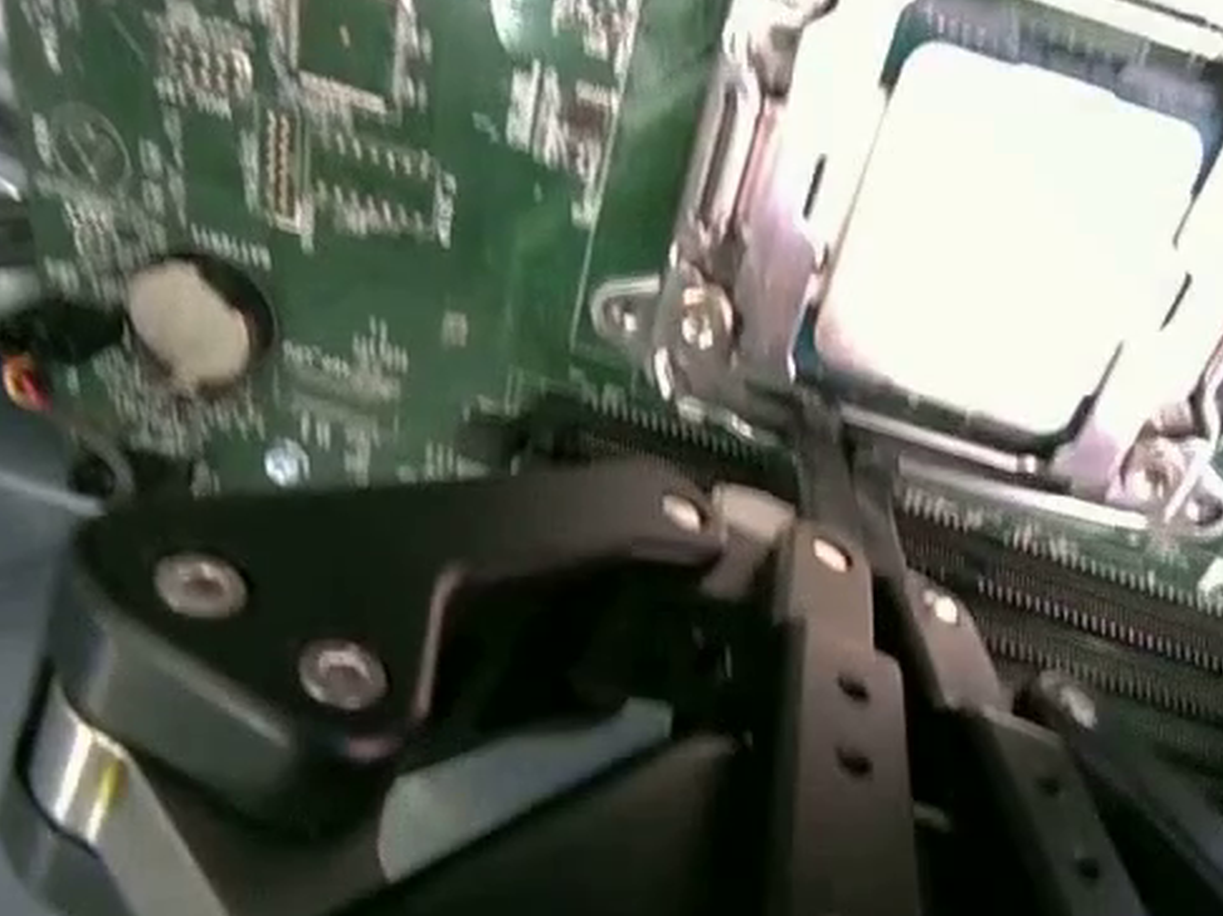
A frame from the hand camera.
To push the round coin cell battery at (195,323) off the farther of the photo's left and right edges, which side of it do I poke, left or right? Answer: left
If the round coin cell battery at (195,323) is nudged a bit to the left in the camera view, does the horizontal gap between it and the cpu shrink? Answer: no
